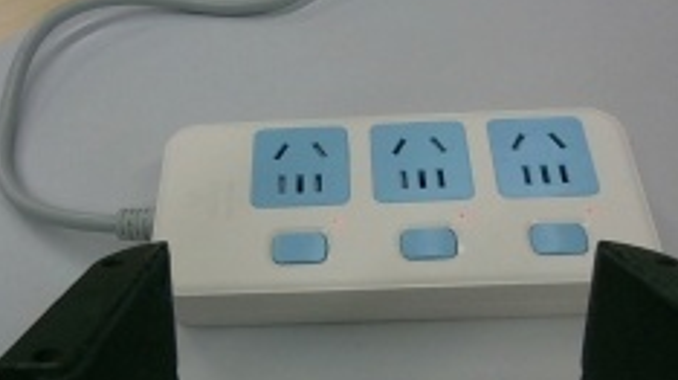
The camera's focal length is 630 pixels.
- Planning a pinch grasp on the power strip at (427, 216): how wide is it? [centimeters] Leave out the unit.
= 7.2
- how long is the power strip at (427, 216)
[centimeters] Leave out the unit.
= 16.3
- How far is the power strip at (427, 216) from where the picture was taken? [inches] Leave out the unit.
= 8.2
